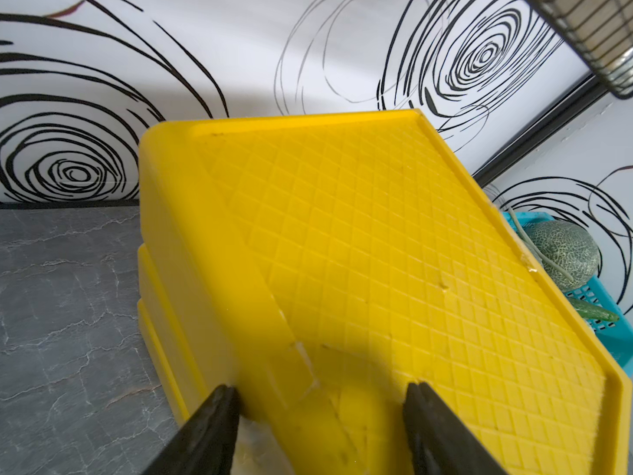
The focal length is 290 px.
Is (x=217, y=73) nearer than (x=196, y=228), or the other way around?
(x=196, y=228)

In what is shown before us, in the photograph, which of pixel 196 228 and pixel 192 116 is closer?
pixel 196 228

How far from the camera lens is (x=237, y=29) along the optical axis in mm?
243

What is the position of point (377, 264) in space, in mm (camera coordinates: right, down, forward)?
(25, 11, 121)

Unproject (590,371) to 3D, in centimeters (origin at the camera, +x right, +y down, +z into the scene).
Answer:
(14.9, 6.8, 15.8)

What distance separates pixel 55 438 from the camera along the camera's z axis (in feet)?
0.692

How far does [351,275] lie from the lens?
112mm

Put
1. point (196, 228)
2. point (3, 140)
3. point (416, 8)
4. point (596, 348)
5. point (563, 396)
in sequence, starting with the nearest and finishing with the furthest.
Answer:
point (196, 228) < point (563, 396) < point (596, 348) < point (3, 140) < point (416, 8)

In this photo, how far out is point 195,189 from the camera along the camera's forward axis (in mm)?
95

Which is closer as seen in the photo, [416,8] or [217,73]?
[217,73]

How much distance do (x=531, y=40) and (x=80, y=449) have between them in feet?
2.117

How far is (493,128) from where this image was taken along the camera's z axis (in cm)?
56.0

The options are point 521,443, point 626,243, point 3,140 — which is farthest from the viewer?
point 626,243

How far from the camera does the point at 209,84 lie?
273 mm

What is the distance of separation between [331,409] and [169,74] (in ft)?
0.918

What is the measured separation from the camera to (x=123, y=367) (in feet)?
0.808

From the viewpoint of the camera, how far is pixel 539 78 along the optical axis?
482mm

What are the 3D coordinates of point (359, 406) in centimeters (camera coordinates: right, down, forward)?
(1.3, 4.8, 8.9)

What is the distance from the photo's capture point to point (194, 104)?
28.3 cm

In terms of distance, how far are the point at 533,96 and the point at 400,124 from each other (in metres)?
0.501

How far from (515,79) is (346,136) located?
0.466 m

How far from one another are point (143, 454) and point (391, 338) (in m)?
0.235

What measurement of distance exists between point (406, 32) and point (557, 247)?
41.0cm
